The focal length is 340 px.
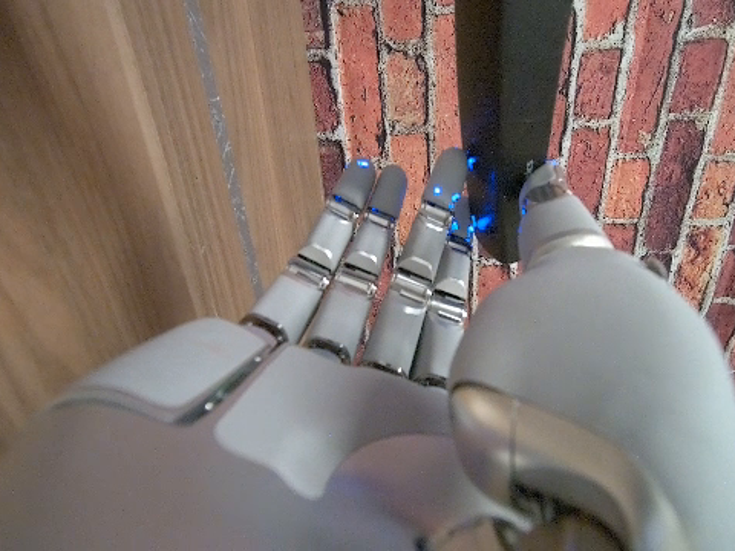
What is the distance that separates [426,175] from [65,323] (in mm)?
458

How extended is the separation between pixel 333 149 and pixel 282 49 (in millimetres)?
147

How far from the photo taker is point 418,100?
19.83 inches

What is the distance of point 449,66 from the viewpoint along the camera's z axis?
0.481 meters

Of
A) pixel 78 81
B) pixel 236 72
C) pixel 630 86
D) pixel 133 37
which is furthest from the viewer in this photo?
pixel 630 86

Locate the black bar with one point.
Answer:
(515, 92)

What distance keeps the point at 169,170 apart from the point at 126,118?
37mm

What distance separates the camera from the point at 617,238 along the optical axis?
0.515 metres

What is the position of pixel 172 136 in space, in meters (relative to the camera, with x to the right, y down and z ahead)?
(-0.130, -0.087, 0.256)

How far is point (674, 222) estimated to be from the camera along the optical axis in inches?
19.29

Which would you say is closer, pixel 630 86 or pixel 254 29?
pixel 254 29

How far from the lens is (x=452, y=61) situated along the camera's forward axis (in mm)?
479

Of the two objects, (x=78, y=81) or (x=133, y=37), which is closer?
(x=78, y=81)

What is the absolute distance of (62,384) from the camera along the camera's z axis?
18.3 centimetres

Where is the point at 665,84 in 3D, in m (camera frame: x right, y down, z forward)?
(0.419, -0.248, 0.434)

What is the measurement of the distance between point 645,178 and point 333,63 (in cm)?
49.7

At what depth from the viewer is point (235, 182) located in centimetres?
32.7

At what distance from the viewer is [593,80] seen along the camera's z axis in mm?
450
